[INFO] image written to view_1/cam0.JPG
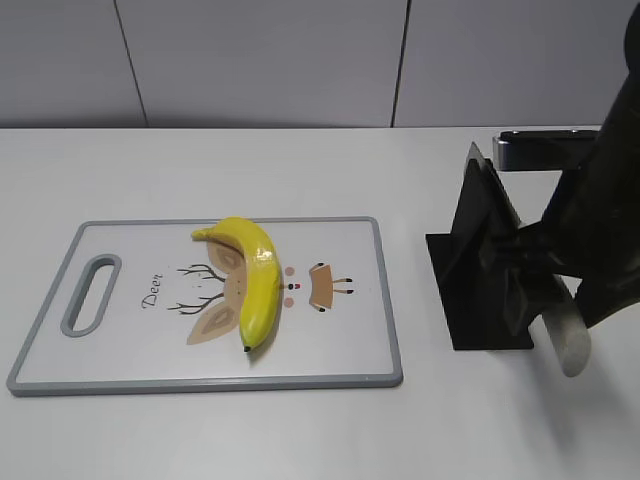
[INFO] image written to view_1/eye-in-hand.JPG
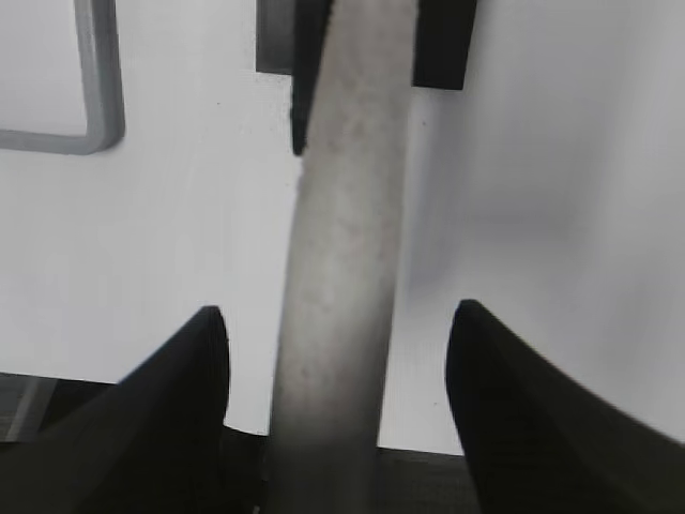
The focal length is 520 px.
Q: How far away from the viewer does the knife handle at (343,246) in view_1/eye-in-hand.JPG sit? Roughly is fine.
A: 8cm.
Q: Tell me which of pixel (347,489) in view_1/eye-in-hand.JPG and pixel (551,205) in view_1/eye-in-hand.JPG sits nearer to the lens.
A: Pixel (347,489) in view_1/eye-in-hand.JPG.
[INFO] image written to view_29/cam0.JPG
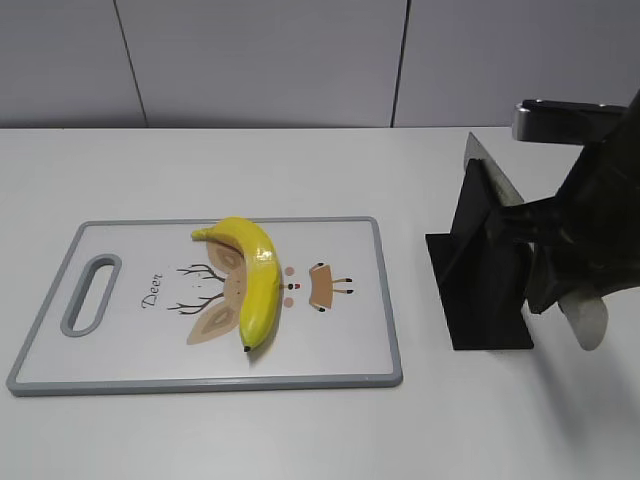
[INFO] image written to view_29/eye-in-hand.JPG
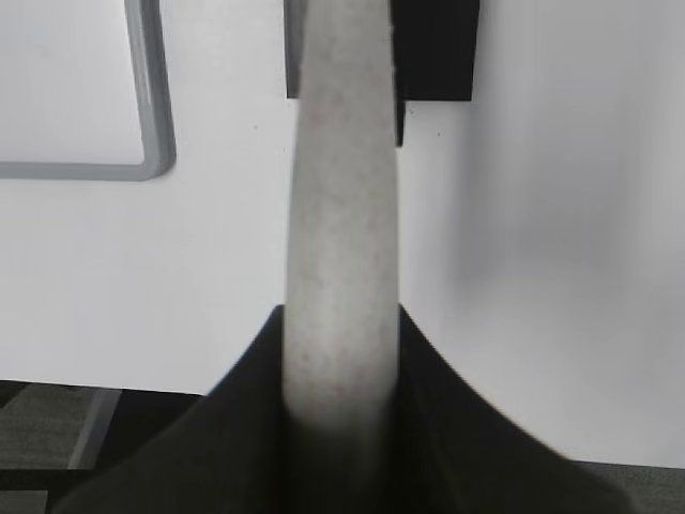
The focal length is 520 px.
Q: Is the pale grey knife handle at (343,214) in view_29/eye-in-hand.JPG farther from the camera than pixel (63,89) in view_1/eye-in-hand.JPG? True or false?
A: False.
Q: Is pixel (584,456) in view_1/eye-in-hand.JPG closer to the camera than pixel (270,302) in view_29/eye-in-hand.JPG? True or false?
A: True.
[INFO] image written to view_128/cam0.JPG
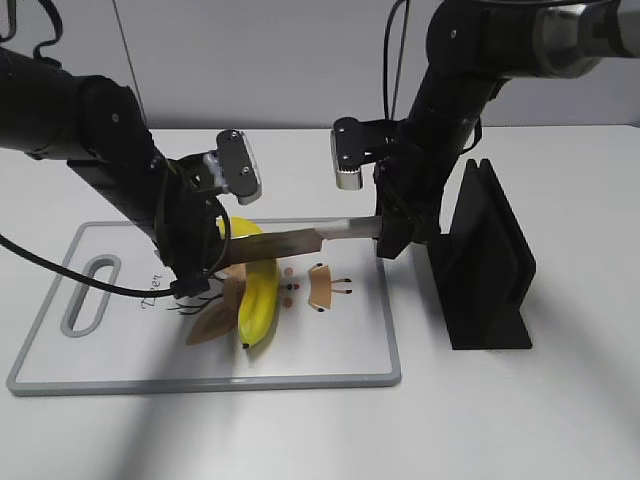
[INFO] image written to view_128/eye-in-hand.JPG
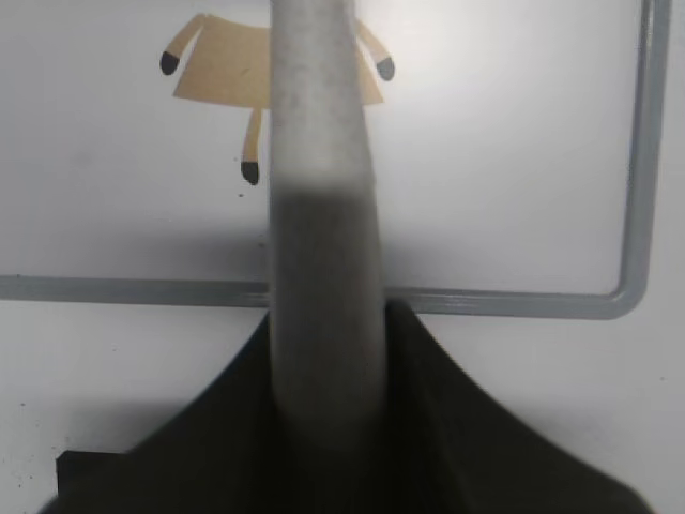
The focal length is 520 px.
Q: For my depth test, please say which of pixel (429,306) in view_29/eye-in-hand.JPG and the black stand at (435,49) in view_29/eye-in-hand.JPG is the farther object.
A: Pixel (429,306) in view_29/eye-in-hand.JPG.
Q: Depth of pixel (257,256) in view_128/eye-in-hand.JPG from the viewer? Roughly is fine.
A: 16cm.
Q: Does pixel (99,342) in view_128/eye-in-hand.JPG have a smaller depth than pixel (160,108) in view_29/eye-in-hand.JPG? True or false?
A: True.
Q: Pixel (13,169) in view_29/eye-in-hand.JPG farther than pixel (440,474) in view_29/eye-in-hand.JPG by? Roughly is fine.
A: 19cm.
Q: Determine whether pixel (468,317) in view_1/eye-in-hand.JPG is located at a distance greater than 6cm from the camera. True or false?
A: True.
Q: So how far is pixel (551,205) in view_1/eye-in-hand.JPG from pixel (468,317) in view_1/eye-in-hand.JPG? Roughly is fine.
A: 14cm.
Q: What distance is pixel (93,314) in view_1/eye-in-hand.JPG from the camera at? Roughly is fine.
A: 26cm.
